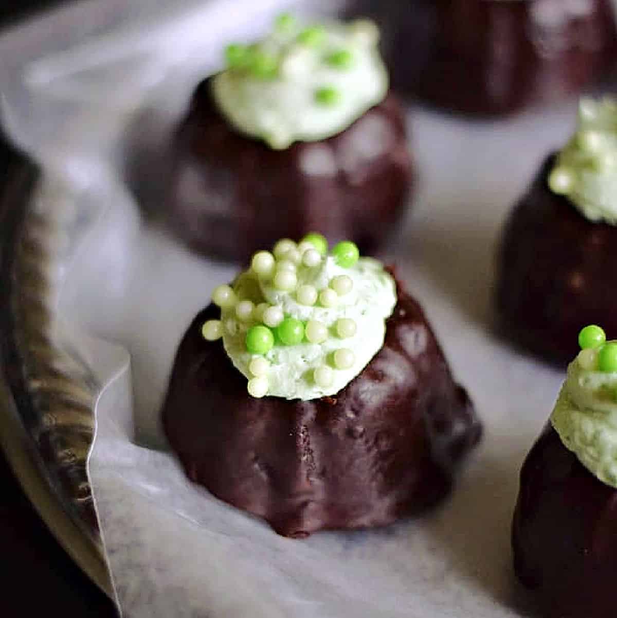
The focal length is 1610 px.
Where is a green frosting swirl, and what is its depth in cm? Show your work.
Pixel: (302, 82)
Endpoints: (217, 104), (381, 59)
Apparent span = sqrt((381 - 217)**2 + (104 - 59)**2) = 170 px
Actual span ~ 3.8 cm
Depth = focal length * actual span / apparent span = 1610 * 3.8 / 170 = 36.0 cm
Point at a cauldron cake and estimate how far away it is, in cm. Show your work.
Pixel: (318, 394)
Endpoints: (197, 317), (451, 480)
Apparent span = sqrt((451 - 197)**2 + (480 - 317)**2) = 302 px
Actual span ~ 5.8 cm
Depth = focal length * actual span / apparent span = 1610 * 5.8 / 302 = 30.9 cm
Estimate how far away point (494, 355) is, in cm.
35.7
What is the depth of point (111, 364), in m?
0.325
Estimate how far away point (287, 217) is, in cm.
36.5
